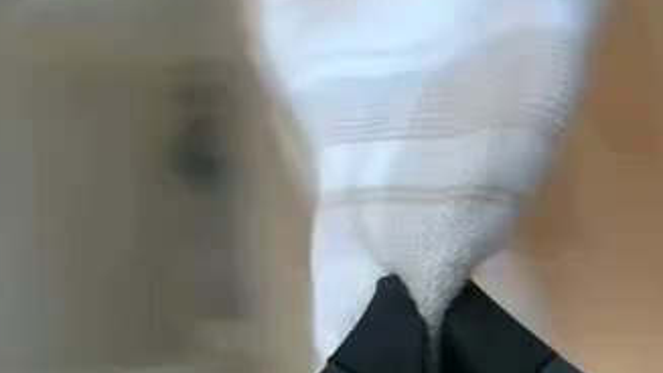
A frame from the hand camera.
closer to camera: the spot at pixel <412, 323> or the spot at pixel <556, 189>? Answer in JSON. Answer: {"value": "spot at pixel <412, 323>"}
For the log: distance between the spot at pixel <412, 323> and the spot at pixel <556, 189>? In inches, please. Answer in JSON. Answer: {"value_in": 13.7}
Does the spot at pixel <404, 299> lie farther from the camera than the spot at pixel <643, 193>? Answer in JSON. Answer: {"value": false}
